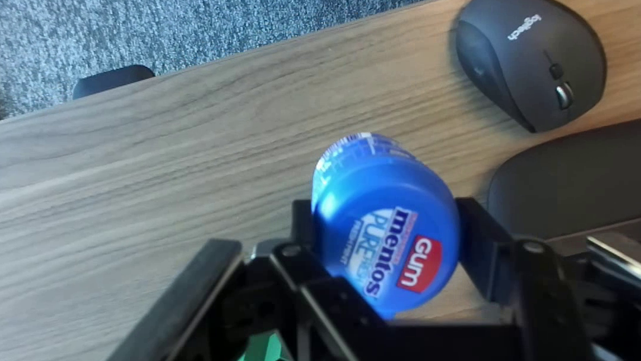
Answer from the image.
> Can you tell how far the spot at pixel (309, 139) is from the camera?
312 mm
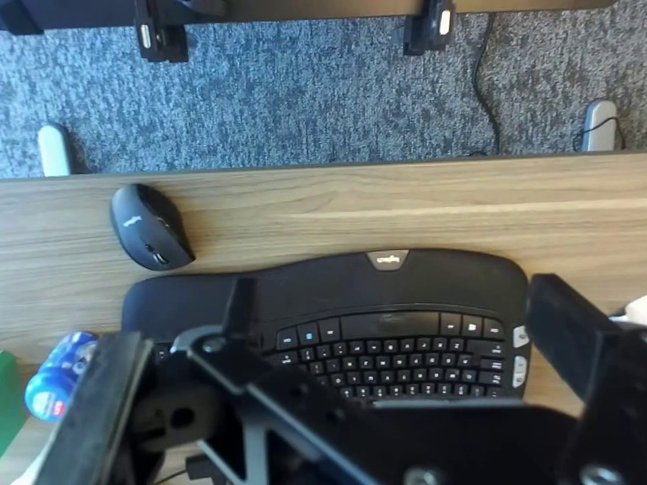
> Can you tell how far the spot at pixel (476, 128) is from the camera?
1255 mm
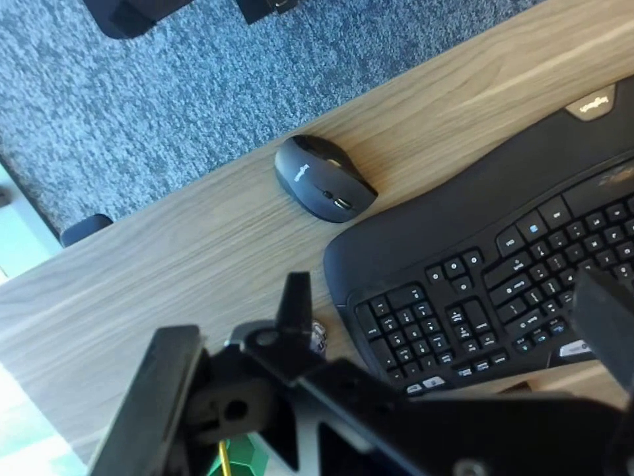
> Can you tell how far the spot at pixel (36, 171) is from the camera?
1373 mm
